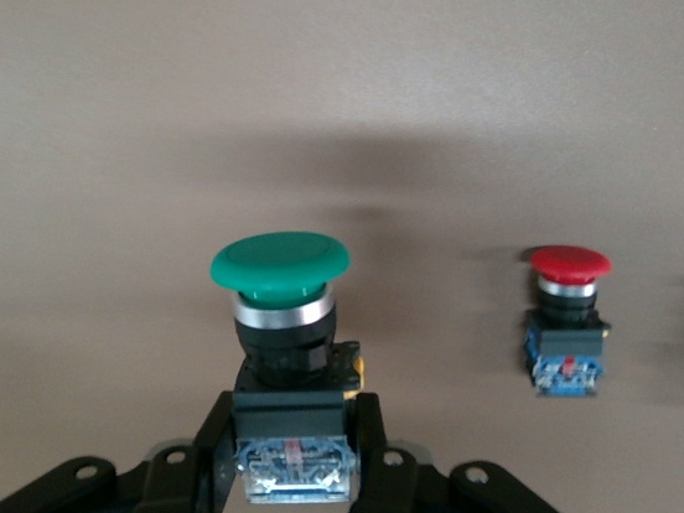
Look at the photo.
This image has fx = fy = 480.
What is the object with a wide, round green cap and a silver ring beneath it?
A mushroom-head push button

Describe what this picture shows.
A black gripper is positioned around a green push button, with a red push button to the right on a plain greyish-beige surface.

How much distance separates the camera from the red-capped button @ (566, 319)? Roughly is fine.
25 cm

Which has more distance from the camera: the surface at (161, 254) or the surface at (250, 415)?
the surface at (161, 254)

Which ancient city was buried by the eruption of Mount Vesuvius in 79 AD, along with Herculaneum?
Pompeii was buried by the eruption of Mount Vesuvius in 79 AD.

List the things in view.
Green push button, red push button, black gripper fingers, plain surface

